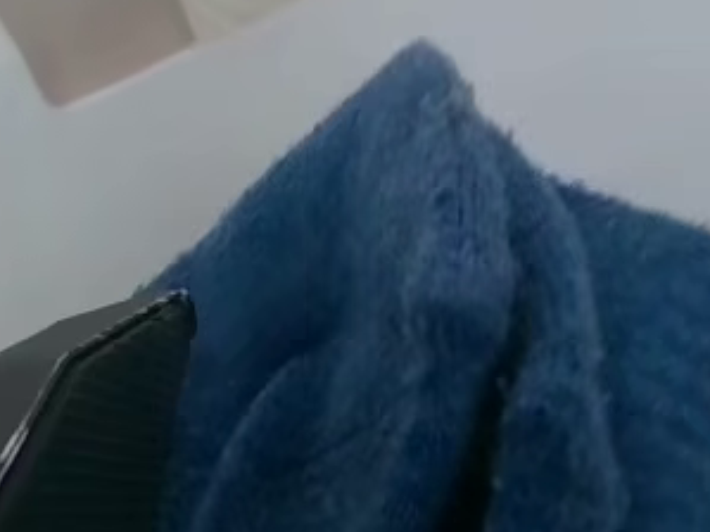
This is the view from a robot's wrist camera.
How far does the spot at (457, 155) lie from the point of view of this shot?

Approx. 0.097 m.

How far does the spot at (466, 127) sit from the spot at pixel (483, 488)?

Approx. 0.042 m.

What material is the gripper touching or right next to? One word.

Fabric

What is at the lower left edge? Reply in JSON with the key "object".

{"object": "black gripper finger"}

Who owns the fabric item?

The photo can't tell us who owns it.

Checking: how far is the spot at pixel (483, 488) from my camera right now?

Approx. 0.077 m.

For the spot at (637, 319) and the spot at (511, 521), whose distance to the camera is larger?

The spot at (637, 319).

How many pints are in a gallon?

Eight pints

